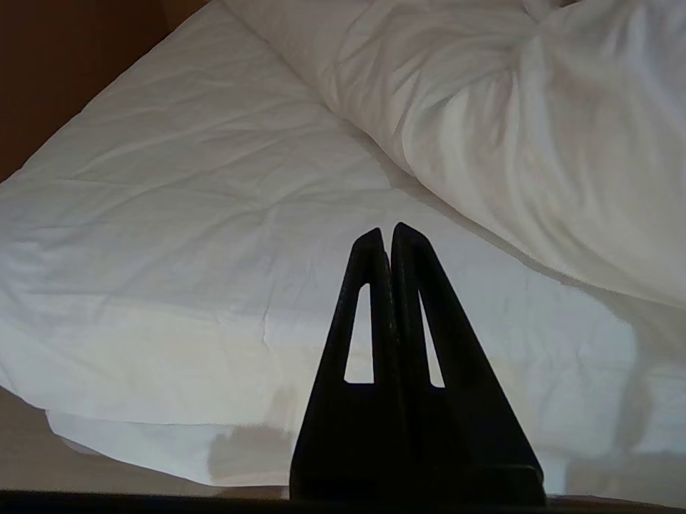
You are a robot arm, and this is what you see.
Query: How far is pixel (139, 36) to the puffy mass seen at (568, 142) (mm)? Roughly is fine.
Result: 2274
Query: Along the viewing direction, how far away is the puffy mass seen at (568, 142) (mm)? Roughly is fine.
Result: 407
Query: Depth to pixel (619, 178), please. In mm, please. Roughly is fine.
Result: 389
